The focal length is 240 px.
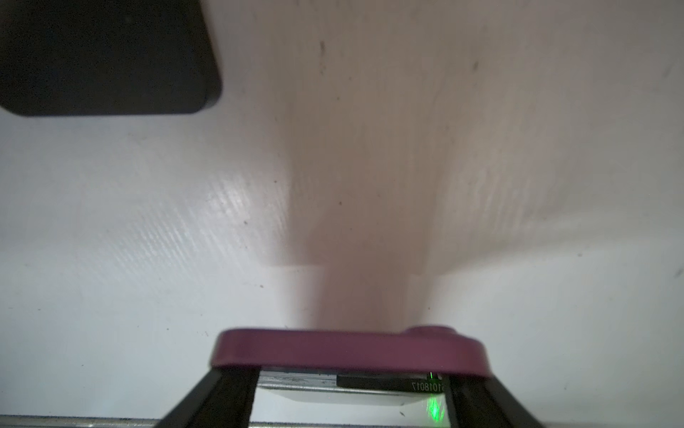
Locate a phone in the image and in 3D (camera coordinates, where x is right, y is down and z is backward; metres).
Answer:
[347, 350], at (-0.001, 0.030, -0.054)

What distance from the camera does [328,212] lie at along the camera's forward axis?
0.317ft

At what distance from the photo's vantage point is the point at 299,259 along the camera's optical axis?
112mm

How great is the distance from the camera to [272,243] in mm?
107

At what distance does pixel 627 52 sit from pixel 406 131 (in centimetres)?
6.0

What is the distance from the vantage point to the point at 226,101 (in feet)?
0.250

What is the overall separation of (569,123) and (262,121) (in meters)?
0.097

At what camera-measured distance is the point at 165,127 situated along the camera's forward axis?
8.1 cm

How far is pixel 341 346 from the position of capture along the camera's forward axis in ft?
0.179

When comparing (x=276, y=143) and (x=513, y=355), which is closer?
(x=276, y=143)

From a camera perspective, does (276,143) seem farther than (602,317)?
No

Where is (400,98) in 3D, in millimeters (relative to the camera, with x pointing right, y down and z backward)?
(15, -31, -73)

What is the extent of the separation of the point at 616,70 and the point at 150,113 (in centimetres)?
13.7

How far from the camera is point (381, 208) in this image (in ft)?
0.311

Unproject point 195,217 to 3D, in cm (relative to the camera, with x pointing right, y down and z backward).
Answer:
(-6.6, 0.4, -10.1)

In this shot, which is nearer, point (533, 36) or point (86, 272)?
point (533, 36)

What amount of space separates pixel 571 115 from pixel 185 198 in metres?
0.138

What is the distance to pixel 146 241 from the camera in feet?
0.360
